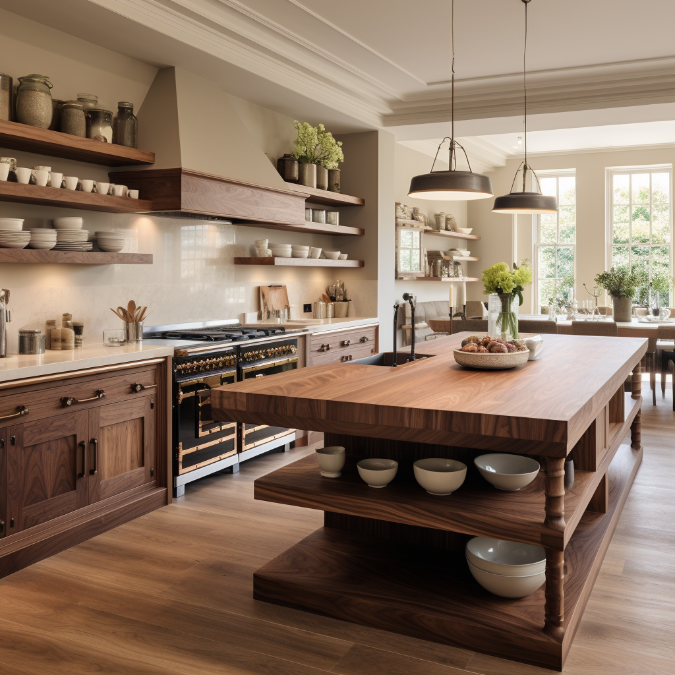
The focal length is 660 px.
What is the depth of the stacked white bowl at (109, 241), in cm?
398.8
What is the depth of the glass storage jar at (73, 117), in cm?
376.8
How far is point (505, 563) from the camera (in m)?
2.473
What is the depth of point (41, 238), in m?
3.553
